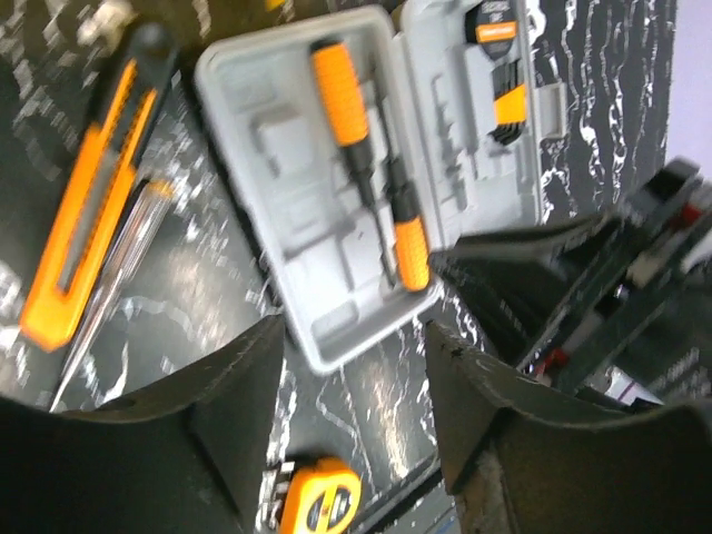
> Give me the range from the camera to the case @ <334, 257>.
28.0 centimeters
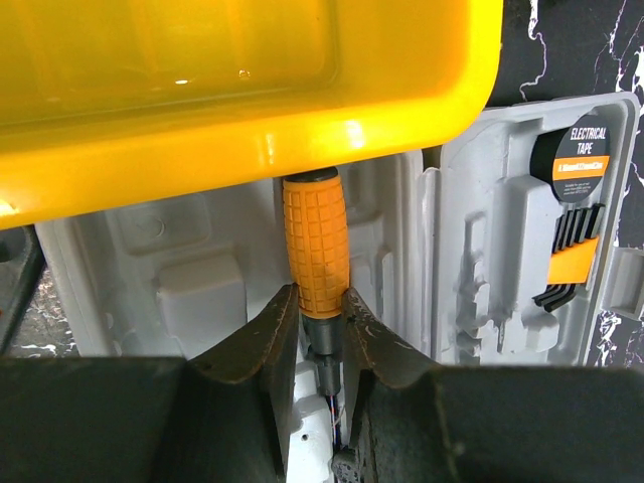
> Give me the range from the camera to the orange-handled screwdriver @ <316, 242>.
13.5 centimeters
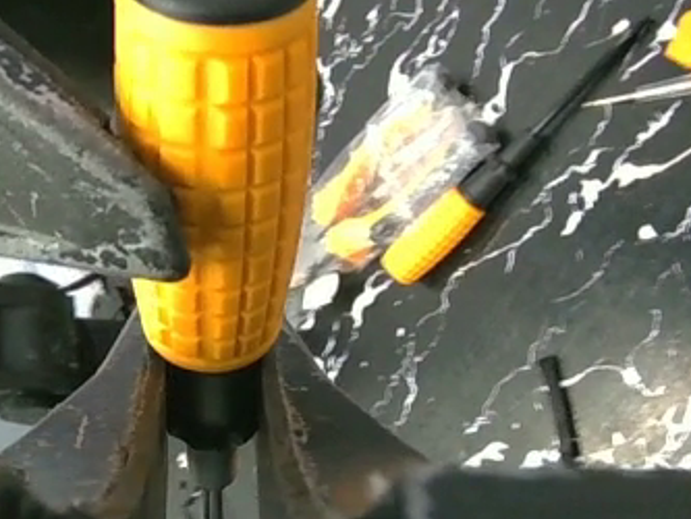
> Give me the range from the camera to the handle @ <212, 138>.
8.1 centimeters
